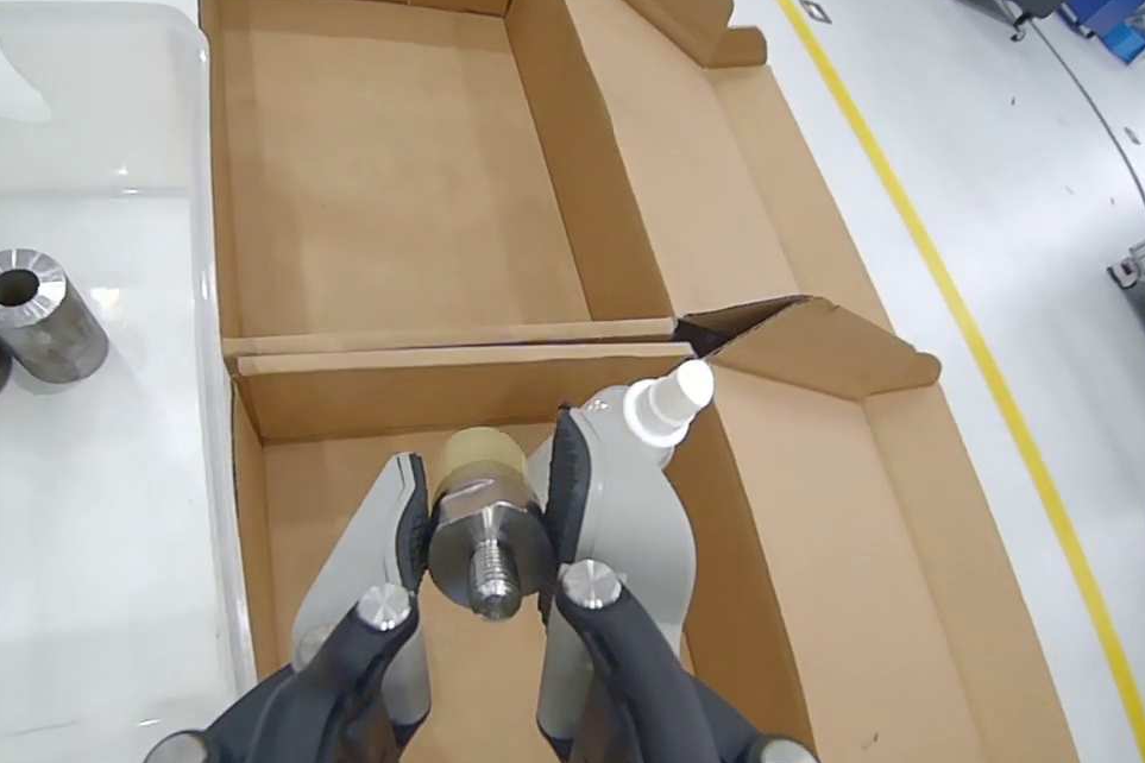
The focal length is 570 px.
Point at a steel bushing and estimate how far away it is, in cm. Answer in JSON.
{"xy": [36, 316], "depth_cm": 22.3}
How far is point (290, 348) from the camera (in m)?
0.230
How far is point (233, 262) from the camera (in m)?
0.286
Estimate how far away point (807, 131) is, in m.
1.608
